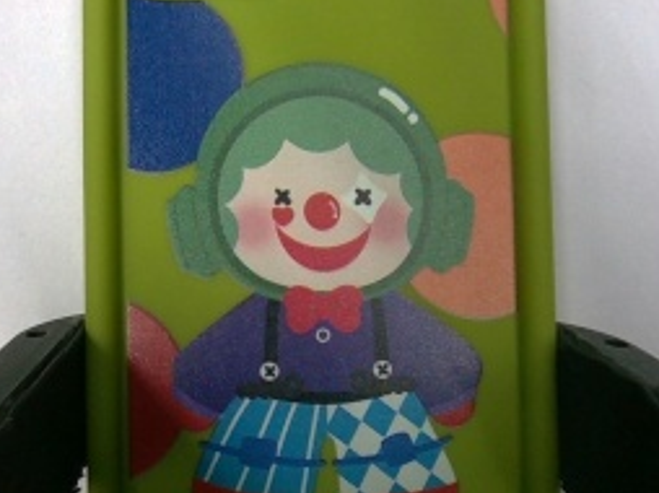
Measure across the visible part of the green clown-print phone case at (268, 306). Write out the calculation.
Actual size ~ 6.5 cm
Opposite edges: (89, 306), (551, 306)
Size in the image = 551 - 89 = 462 px
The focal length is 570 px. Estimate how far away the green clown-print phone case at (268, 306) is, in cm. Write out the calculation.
Depth = focal length * actual size / size in the image = 570 * 6.5 / 462 = 8.0 cm
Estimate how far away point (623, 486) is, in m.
0.07
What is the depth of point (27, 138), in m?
0.10
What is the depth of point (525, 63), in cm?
8.0
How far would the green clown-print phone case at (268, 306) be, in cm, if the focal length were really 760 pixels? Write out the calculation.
Depth = focal length * actual size / size in the image = 760 * 6.5 / 462 = 10.7 cm
